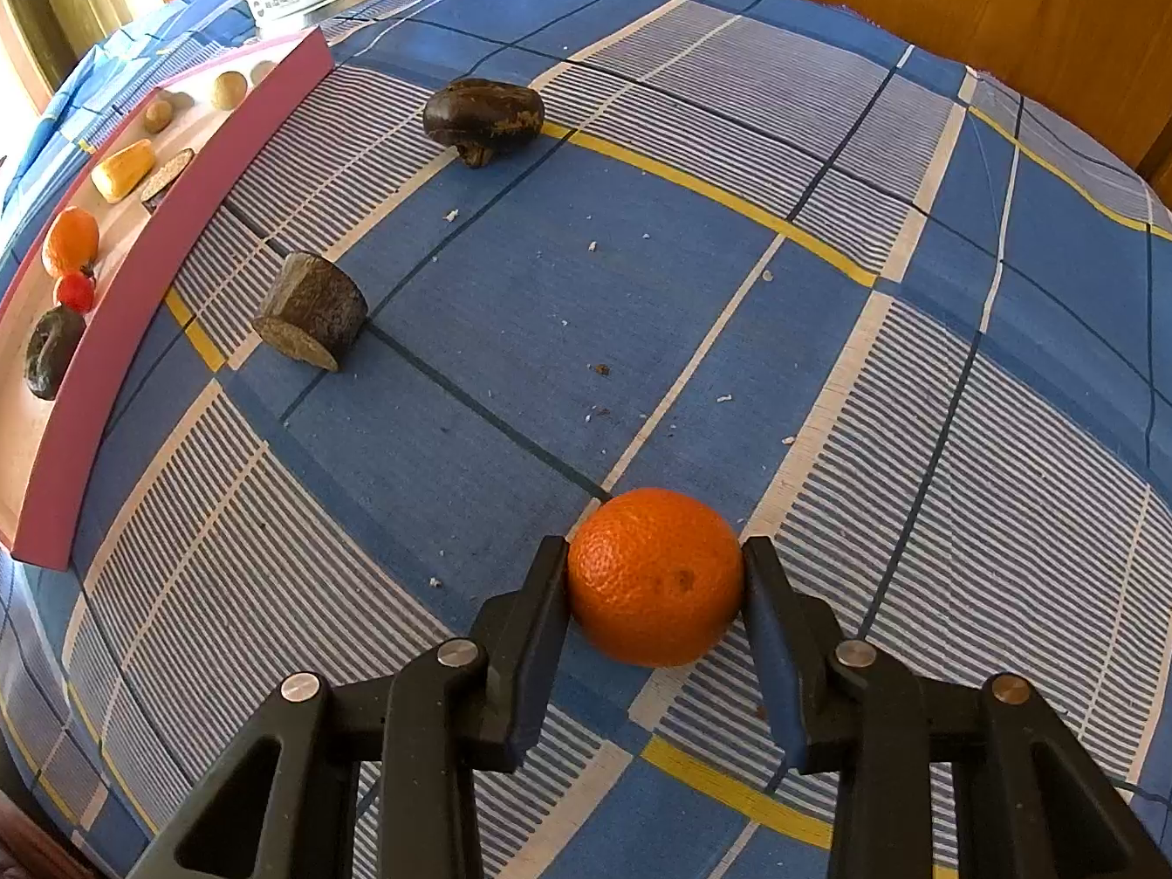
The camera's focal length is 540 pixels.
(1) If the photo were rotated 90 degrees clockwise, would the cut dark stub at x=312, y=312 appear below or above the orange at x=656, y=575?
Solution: Above
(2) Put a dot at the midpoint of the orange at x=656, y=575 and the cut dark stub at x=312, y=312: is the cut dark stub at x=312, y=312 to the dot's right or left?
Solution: Left
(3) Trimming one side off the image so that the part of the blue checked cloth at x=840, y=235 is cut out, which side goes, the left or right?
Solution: Right
